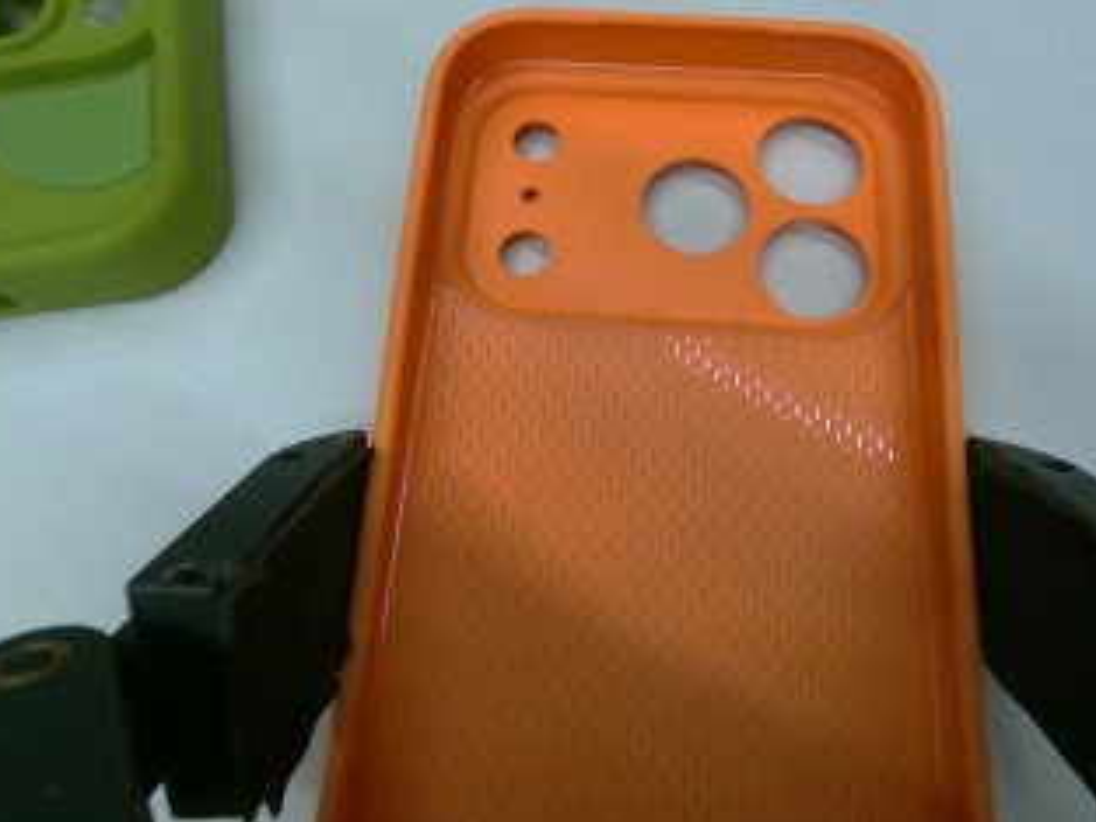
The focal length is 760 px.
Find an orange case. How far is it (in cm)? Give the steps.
Pixel: (663, 620)
Endpoints: (379, 424), (961, 424)
Span in the image = 961 − 379 = 582 px
Actual span ≈ 6.6 cm
Depth = focal length × actual span / span in the image = 760 × 6.6 / 582 = 8.6 cm
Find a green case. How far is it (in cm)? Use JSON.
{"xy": [36, 134], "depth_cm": 11.2}
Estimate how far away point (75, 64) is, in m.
0.114
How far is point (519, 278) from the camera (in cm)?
10.0
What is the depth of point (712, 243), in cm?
10.3
